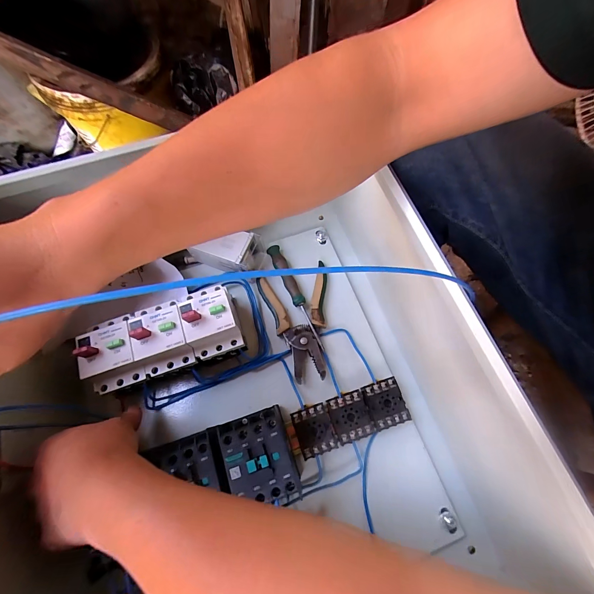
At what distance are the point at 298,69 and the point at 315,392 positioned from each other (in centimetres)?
31.5

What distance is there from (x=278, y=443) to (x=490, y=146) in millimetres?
311

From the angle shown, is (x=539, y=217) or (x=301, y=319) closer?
(x=539, y=217)

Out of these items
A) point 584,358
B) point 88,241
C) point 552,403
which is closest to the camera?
point 88,241

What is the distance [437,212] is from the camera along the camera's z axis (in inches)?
12.46

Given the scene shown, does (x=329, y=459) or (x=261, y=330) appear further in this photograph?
(x=261, y=330)

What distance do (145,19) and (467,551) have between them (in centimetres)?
163.9

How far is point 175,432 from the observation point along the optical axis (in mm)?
358

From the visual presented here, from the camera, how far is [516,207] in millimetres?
278

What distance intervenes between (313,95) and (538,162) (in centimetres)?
21.5

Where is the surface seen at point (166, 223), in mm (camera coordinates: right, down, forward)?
(-69, -39, 163)

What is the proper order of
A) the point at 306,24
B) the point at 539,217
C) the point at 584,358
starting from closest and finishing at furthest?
the point at 539,217
the point at 584,358
the point at 306,24

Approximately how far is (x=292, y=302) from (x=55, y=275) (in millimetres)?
290

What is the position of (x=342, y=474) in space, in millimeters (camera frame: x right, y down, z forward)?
(52, 203, 353)

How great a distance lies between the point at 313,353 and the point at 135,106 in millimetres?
641

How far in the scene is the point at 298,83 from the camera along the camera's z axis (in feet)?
0.607

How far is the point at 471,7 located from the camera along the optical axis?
0.169 m

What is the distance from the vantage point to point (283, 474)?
0.876 feet

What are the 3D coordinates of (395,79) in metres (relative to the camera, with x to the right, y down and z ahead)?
(0.060, -0.133, 0.188)

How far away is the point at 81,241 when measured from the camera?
14.6 centimetres

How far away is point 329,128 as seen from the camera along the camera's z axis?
0.612ft

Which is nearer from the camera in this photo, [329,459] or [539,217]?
[539,217]

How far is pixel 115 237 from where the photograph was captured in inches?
5.99
